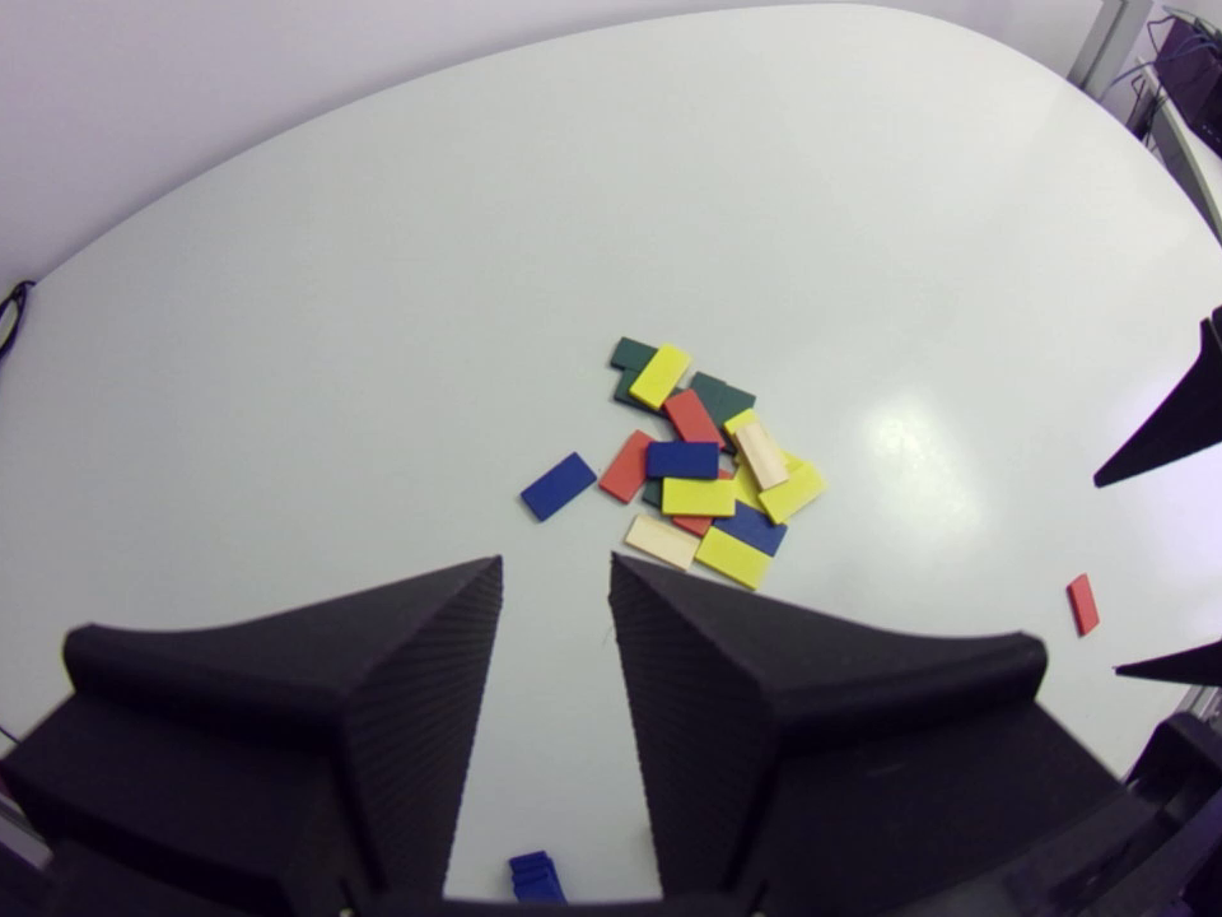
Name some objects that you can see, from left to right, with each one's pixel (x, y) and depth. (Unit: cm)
1. blue block: [533, 875], 23.9 cm
2. blue block: [572, 475], 34.2 cm
3. red block: [625, 475], 33.7 cm
4. dark green block: [632, 354], 36.7 cm
5. yellow block: [657, 381], 35.2 cm
6. yellow block: [667, 543], 32.0 cm
7. yellow block: [680, 497], 32.3 cm
8. blue block: [685, 460], 32.7 cm
9. red block: [685, 409], 34.4 cm
10. yellow block: [745, 564], 31.0 cm
11. blue block: [749, 525], 31.8 cm
12. yellow block: [805, 483], 31.8 cm

